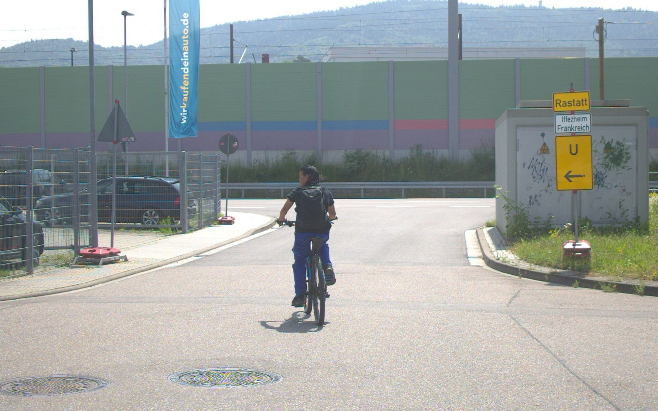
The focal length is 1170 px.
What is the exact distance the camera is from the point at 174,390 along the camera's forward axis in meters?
8.27

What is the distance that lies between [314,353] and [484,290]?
6.65 metres

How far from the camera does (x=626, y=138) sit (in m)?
25.2

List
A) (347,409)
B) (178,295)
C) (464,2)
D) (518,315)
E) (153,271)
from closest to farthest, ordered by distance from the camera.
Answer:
(347,409) < (518,315) < (178,295) < (153,271) < (464,2)

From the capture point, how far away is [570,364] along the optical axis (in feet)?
32.1

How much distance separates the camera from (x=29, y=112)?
63545 mm

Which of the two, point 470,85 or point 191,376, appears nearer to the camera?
point 191,376

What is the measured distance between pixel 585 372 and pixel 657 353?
1285 millimetres

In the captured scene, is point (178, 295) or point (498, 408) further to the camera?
point (178, 295)

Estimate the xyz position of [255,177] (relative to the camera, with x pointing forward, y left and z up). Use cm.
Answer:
(6044, 365, 121)

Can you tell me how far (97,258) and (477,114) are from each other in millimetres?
40990

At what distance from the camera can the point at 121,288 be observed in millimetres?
16730

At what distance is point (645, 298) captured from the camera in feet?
50.5

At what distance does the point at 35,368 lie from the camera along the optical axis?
916 cm

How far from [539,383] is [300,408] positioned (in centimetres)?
218

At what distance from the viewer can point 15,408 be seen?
7.57m

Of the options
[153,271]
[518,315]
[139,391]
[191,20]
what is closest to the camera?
[139,391]

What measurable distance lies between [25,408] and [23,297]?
8.19 m

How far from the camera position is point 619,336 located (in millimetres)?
11544

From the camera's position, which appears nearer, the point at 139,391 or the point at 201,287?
the point at 139,391

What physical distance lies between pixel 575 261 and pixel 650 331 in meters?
6.73

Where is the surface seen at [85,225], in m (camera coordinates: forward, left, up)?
(21.62, 4.45, -0.45)

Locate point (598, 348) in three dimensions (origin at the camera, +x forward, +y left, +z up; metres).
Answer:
(10.77, -2.49, -1.34)
